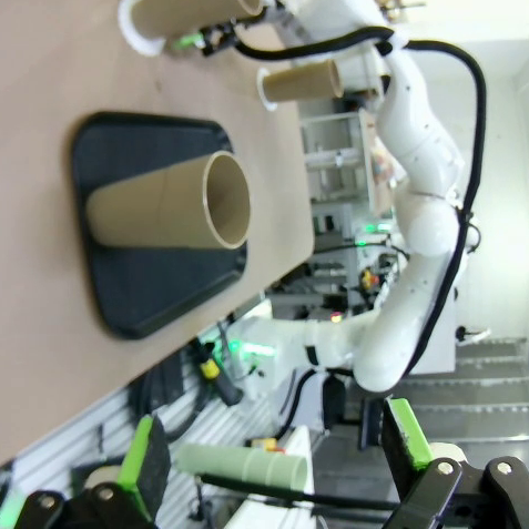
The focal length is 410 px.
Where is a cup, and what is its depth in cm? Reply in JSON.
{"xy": [189, 204], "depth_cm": 32.4}
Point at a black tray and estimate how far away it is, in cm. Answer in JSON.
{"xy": [146, 287], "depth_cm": 48.7}
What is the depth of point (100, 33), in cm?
40.6
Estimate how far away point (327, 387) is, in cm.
256.4
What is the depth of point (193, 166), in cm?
33.0
